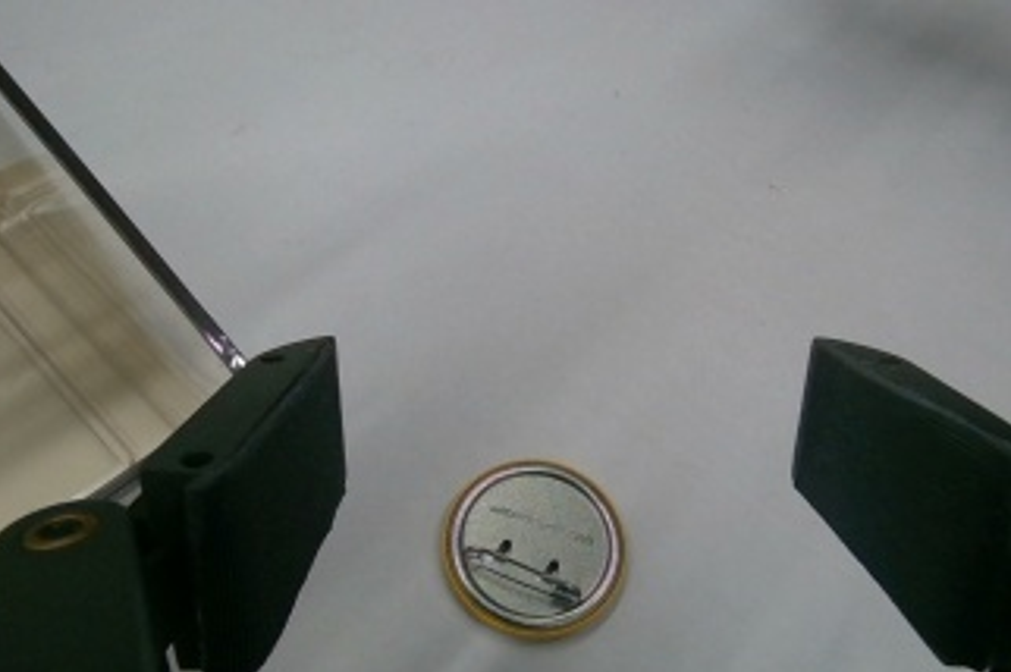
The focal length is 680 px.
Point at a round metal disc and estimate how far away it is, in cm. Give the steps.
Pixel: (535, 541)
Edge pixels: (444, 551), (623, 551)
Size in the image = 623 - 444 = 179 px
True size ≈ 4.3 cm
Distance = focal length × true size / size in the image = 680 × 4.3 / 179 = 16.3 cm
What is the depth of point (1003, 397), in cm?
20.8
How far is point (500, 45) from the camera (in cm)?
28.5
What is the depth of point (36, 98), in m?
0.232
